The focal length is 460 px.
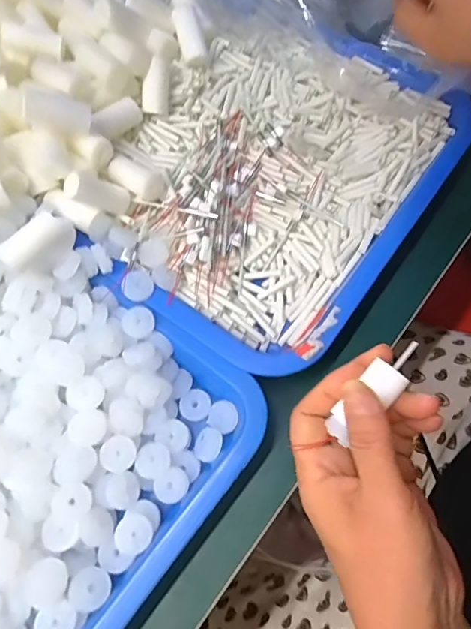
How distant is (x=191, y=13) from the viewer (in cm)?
36.1

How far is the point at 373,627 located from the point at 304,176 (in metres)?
0.291

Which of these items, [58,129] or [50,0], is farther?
[50,0]

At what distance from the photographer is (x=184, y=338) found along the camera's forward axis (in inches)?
11.98

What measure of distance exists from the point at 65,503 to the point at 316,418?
0.149 meters

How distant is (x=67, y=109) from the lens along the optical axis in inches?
12.39

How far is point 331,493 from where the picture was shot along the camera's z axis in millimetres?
221

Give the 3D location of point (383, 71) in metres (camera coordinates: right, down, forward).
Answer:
(0.128, -0.209, 0.385)

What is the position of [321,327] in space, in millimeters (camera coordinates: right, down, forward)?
(57, 9, 296)

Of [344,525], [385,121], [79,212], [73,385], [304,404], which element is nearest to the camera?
[344,525]

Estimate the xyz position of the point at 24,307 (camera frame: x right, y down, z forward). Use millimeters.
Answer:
(-134, -5, 300)

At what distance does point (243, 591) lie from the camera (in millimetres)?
568

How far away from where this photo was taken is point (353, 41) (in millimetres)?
391

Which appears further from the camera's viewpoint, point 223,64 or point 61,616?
point 223,64

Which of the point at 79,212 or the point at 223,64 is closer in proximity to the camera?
the point at 79,212

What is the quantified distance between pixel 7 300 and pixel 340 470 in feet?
0.753

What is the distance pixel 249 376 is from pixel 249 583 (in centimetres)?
41.2

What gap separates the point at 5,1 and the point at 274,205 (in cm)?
25.6

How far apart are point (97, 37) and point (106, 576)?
372 mm

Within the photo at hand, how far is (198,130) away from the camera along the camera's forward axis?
0.370 meters

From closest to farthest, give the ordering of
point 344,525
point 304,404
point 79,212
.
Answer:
point 344,525, point 304,404, point 79,212

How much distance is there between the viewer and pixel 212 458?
0.291 m

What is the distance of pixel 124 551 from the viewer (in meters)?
0.264
